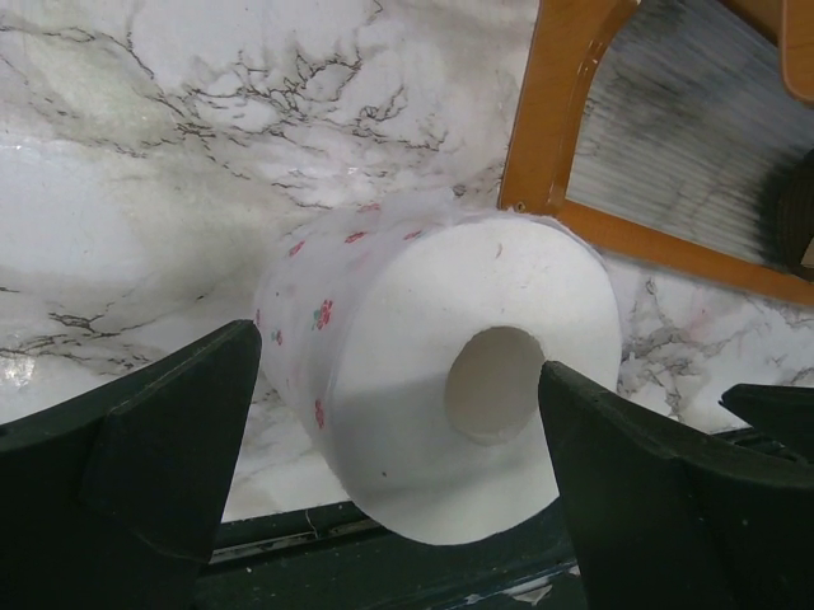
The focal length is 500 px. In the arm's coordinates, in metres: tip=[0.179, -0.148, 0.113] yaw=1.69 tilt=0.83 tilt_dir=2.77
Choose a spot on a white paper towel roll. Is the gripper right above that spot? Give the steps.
White paper towel roll: pixel (413, 311)
Spot straight below the gripper: (389, 373)
Offset right in the picture ≈ 0.002 m
Offset up in the picture ≈ 0.020 m
Picture right, in the arm's axes = (cos(yaw), sin(yaw)) = (cos(1.69), sin(1.69)) = (-0.119, 0.993)
Picture up, in the arm's axes = (-sin(yaw), cos(yaw)) = (-0.993, -0.119)
Move = offset right × picture right + offset up × picture up = 0.002 × (-0.119, 0.993) + 0.020 × (-0.993, -0.119) = (-0.020, 0.000) m
Goal = tip + move = (0.179, -0.148) + (-0.020, 0.000) = (0.159, -0.148) m
Distance to move = √((-0.020)² + 0.000²) = 0.02000 m
Lined up (within 0.02 m)? 0.02000 ≥ 0.02, so no
